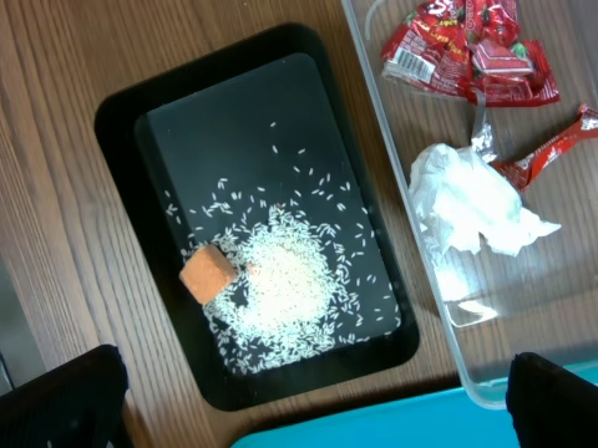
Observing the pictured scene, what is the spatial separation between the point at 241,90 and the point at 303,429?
0.303 meters

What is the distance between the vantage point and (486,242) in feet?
1.066

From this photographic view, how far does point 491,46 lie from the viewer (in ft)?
0.906

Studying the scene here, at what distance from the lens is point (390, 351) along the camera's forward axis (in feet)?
1.093

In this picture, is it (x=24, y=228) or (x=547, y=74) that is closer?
(x=547, y=74)

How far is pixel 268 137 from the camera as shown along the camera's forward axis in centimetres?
33.5

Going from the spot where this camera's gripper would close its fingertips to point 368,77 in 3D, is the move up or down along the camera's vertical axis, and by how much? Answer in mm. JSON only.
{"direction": "up", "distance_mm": 135}

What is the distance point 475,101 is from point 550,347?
216 mm

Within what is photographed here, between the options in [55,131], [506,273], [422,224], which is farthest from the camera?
[55,131]

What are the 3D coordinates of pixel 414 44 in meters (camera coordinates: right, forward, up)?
(0.086, 0.298, 0.134)

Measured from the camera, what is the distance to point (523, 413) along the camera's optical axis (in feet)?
0.284

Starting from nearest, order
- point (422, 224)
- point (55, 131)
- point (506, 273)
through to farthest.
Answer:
point (422, 224) < point (506, 273) < point (55, 131)

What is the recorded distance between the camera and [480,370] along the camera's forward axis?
0.342 meters

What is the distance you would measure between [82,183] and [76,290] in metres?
0.100

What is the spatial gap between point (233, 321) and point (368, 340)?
12.0 centimetres

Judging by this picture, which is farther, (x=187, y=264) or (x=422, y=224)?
(x=187, y=264)

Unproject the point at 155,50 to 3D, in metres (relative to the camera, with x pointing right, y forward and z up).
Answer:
(-0.119, 0.340, 0.144)

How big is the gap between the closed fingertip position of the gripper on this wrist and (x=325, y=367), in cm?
27.0

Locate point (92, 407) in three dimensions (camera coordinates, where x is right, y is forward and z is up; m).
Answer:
(-0.042, 0.084, -0.038)

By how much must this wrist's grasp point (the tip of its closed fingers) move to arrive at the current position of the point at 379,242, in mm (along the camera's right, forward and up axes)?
(64, 240, 19)

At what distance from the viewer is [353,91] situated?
1.060 feet

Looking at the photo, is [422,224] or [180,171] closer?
[422,224]

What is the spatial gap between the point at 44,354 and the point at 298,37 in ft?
1.223

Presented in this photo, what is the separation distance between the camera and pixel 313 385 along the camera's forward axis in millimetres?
336

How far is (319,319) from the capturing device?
1.153ft

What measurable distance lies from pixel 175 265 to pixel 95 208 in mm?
91

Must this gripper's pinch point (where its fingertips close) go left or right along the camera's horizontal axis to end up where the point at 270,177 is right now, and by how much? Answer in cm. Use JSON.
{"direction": "left", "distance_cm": 2.7}
